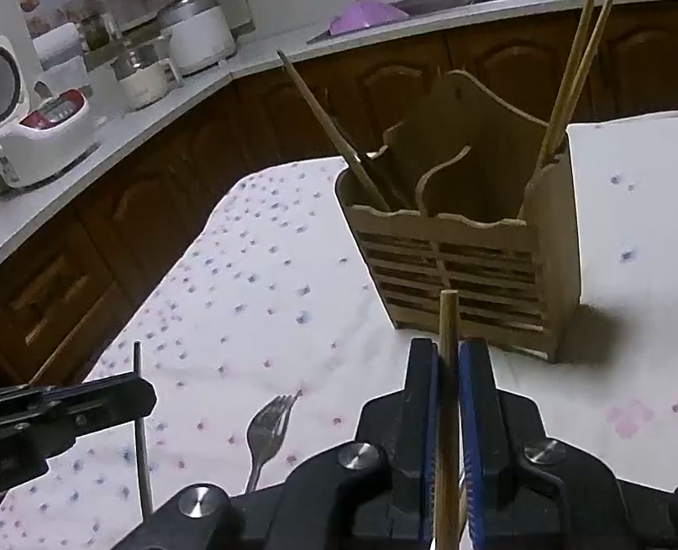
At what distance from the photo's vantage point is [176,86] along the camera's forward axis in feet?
5.357

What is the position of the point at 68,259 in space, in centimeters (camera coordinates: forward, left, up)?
(109.0, 63.6, 2.0)

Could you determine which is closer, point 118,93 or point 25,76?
point 25,76

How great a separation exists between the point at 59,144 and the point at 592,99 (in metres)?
1.367

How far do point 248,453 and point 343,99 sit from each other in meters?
1.263

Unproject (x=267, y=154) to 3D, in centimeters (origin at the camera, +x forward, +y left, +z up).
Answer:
(168.3, 24.5, 39.4)

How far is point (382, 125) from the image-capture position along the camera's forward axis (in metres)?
1.451

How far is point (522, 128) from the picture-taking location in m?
0.301

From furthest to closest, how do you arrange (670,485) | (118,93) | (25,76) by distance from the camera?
1. (118,93)
2. (25,76)
3. (670,485)

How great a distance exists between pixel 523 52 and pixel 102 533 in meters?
1.283

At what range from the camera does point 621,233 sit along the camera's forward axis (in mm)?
397

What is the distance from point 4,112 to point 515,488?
5.419ft

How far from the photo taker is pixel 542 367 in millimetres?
329

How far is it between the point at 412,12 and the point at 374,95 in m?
0.408

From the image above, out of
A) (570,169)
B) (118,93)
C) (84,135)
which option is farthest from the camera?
(118,93)

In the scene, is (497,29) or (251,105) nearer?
(497,29)

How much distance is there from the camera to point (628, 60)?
1.044 m

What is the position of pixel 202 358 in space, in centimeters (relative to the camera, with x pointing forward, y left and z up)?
(47.0, 12.9, -7.9)

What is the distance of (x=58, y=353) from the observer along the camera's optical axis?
1052 mm

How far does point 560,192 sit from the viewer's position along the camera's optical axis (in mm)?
287

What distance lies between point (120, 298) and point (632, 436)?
3.938ft

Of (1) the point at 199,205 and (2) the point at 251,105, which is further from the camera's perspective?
(2) the point at 251,105

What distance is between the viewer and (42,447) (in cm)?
16.3
